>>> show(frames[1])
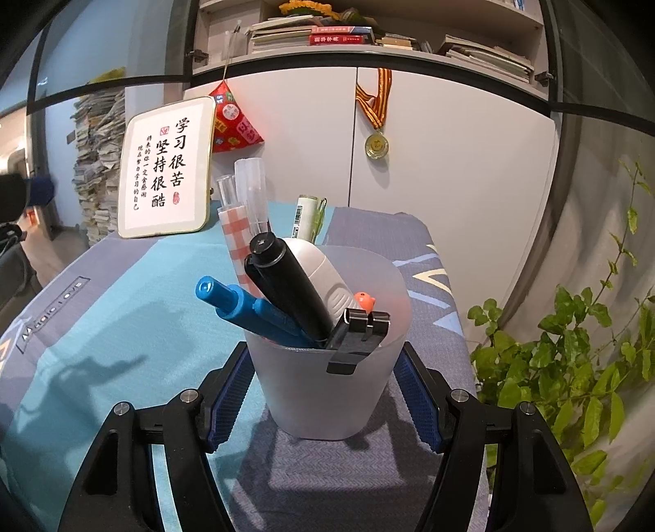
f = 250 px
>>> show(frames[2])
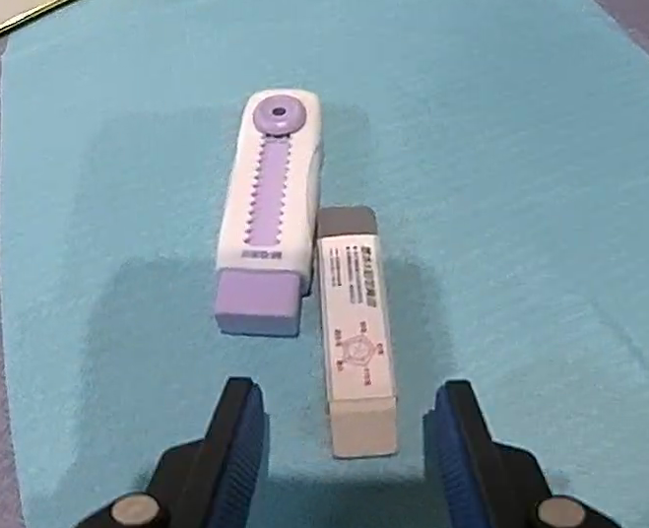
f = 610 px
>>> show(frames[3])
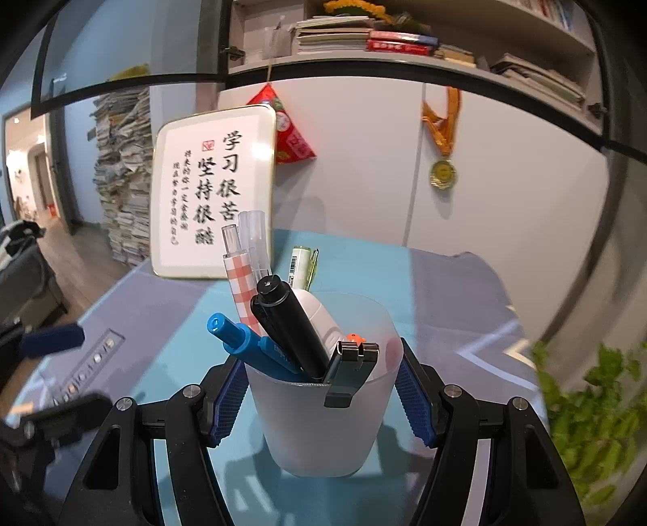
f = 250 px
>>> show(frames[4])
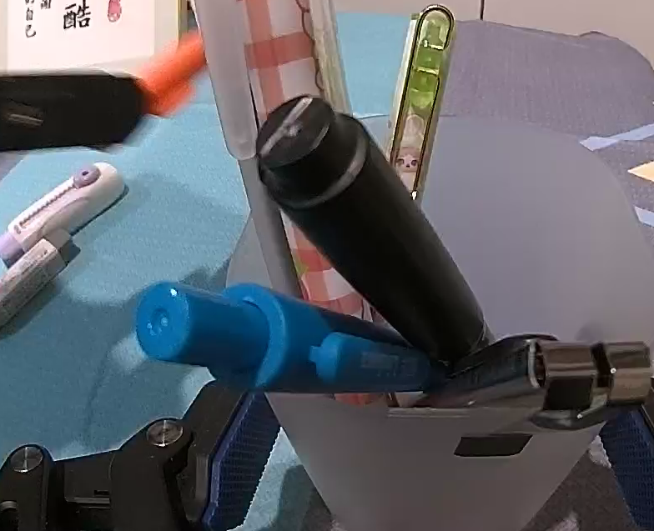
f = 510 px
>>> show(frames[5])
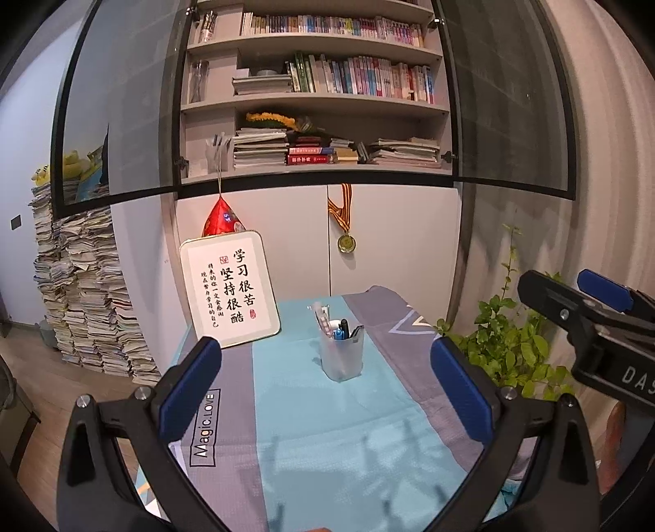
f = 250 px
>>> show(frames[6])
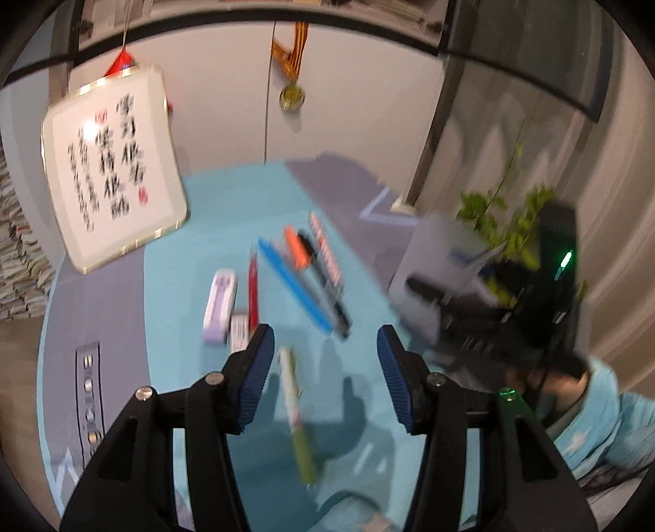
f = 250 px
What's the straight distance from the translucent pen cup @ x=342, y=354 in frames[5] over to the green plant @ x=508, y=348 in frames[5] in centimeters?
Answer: Around 57.2 cm.
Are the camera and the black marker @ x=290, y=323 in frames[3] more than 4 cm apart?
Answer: Yes.
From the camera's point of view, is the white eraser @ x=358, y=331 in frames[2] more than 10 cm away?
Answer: Yes.
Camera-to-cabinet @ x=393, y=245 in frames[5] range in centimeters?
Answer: Depth: 88.4 cm.
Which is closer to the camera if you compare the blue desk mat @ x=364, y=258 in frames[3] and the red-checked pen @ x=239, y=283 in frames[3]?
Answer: The red-checked pen, by the look of it.
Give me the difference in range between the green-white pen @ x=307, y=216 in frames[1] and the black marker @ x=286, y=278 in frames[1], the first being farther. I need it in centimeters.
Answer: By about 5.5 cm.
